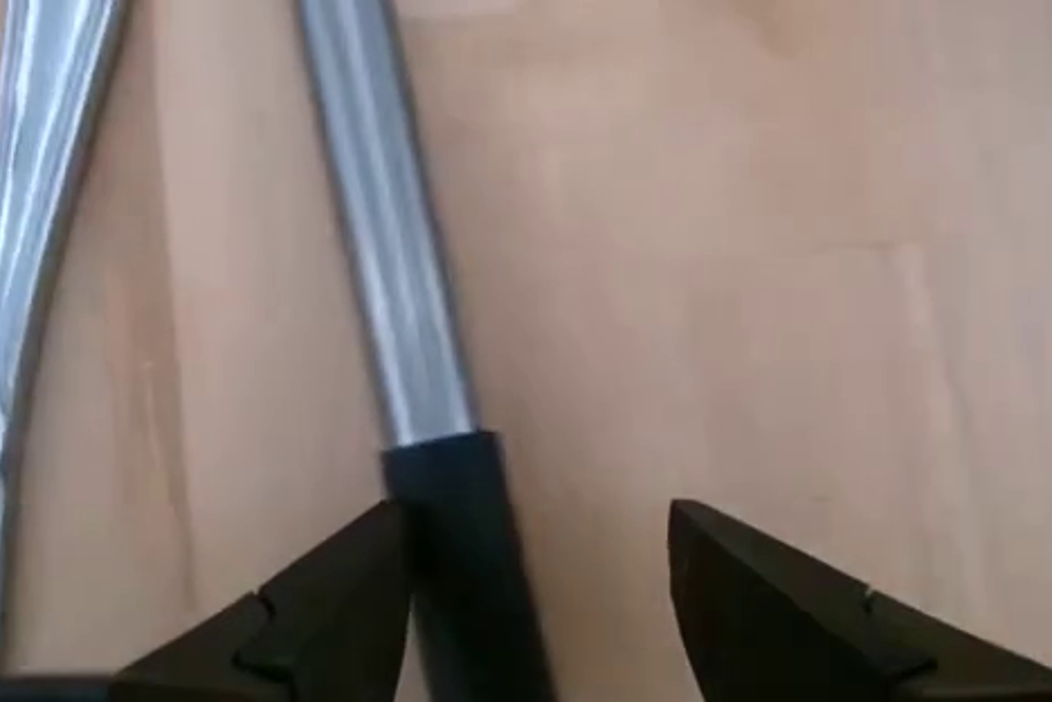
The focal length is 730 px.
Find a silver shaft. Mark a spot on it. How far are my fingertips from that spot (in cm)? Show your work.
Where the fingertips would meet: at (543, 542), depth ≈ 11.0 cm
Silver shaft: at (351, 43), depth ≈ 11.9 cm
Ahead = object depth - fingertip depth = 11.9 - 11.0 = 0.9 cm
Right of the fingertips ≈ -3.0 cm
Down from the fingertips ≈ -8.0 cm
Total distance = √(ahead² + right² + down²) = √(0.9² + (-3.0)² + (-8.0)²) = 8.6 cm
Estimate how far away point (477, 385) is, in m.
0.12
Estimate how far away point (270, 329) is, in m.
0.12
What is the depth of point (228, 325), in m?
0.12
